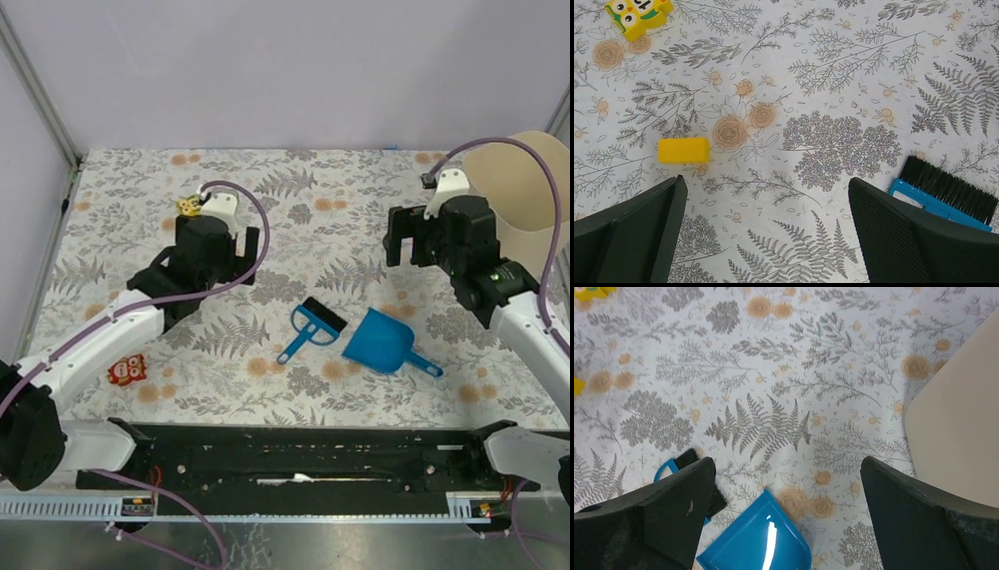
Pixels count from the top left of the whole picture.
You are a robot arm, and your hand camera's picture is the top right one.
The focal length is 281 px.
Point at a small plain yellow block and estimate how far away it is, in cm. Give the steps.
Location: (683, 151)
Edges: (683, 137), (683, 163)
Size in pixels = 163 - 137 = 26 px
Actual size ≈ 2.7 cm
Depth = focal length · actual size / size in pixels = 281 · 2.7 / 26 = 29.2 cm
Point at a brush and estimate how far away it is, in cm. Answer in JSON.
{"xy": [945, 191], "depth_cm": 29.7}
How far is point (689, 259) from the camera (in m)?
0.30
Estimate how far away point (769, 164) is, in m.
0.31
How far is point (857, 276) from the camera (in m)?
0.29
